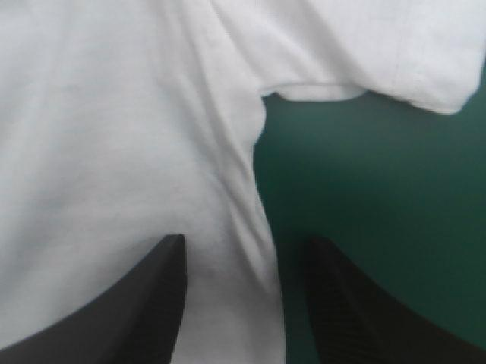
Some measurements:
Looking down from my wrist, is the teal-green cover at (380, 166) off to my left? No
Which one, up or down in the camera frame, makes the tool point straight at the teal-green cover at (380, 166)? up
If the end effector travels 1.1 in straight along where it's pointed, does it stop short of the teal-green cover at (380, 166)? No
